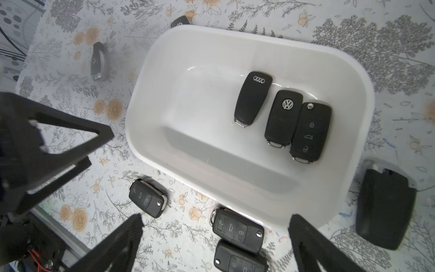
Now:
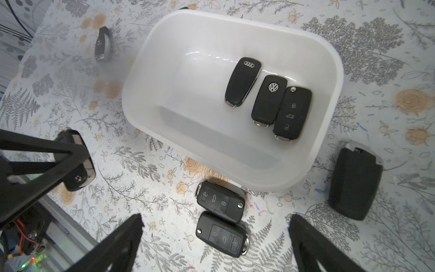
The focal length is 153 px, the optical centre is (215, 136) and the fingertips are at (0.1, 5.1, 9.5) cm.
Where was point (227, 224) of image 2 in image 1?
[246, 254]
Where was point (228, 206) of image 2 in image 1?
[246, 236]
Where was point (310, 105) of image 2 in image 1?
[331, 123]
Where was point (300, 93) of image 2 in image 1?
[319, 110]
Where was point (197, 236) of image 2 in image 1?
[216, 266]
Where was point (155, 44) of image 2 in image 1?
[156, 61]
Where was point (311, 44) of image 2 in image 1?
[332, 60]
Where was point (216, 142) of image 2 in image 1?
[228, 164]
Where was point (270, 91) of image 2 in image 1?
[285, 109]
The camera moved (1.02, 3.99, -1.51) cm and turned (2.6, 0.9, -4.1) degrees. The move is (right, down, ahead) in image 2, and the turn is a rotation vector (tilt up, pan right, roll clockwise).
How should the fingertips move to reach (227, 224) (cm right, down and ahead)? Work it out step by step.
In image 1: (246, 254)
Lens distortion: small
Corrected for the turn = (246, 254) rotated by (-2.6, -0.9, 4.1) degrees = (236, 267)
Disparity in y = 267 - 224 = 43 px
Pixels from centre = 267 - 136 = 131 px
Depth = (focal length * move down - pixels from centre * move ahead) / disparity = (153 * 3.99 - 131 * (-1.51)) / 43 = (610.47 - (-197.81)) / 43 = 808.28 / 43 = 18.8 cm
Right of the camera: about 1.5 cm
Down from the camera: about 10.1 cm
From the fingertips = (right, down, depth) - fingertips = (1.5, 10.1, 18.8) - (0.1, 5.1, 9.5) = (1.4, 5.0, 9.3) cm
If I closed now, would that point be between the fingertips? no
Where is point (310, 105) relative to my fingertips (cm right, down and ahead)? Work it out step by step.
In image 1: (331, 123)
Lens distortion: small
Corrected for the turn = (331, 123) rotated by (-2.6, -0.9, 4.1) degrees = (327, 138)
Disparity in y = 138 - 105 = 33 px
Pixels from centre = 138 - 136 = 2 px
Depth = (focal length * move down - pixels from centre * move ahead) / disparity = (153 * 3.99 - 2 * (-1.51)) / 33 = (610.47 - (-3.02)) / 33 = 613.49 / 33 = 18.6 cm
Right of the camera: about 11.7 cm
Down from the camera: about -3.5 cm
From the fingertips = (right, down, depth) - fingertips = (11.7, -3.5, 18.6) - (0.1, 5.1, 9.5) = (11.6, -8.6, 9.1) cm
If I closed now, would that point be between the fingertips? no
